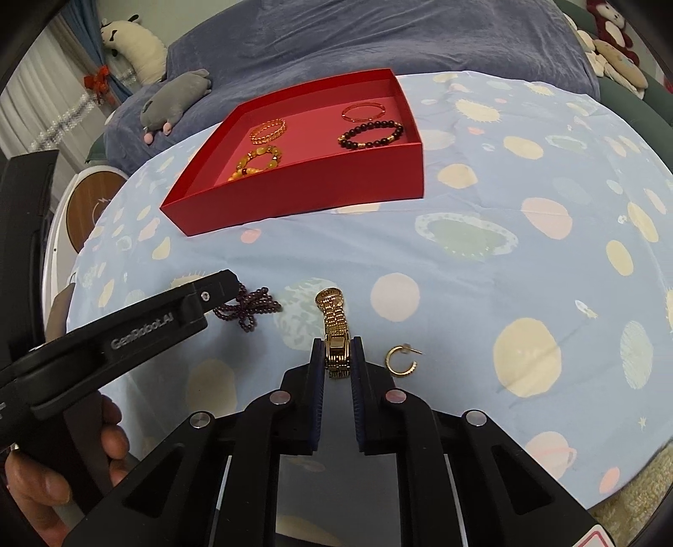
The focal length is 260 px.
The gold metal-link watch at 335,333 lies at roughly 143 mm from the camera.
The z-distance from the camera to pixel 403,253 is 165 mm.
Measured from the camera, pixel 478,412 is 64 mm away.
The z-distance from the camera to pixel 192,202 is 198 mm.
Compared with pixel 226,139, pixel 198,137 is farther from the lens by 147 mm.
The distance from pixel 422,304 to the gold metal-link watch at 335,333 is 53 mm.
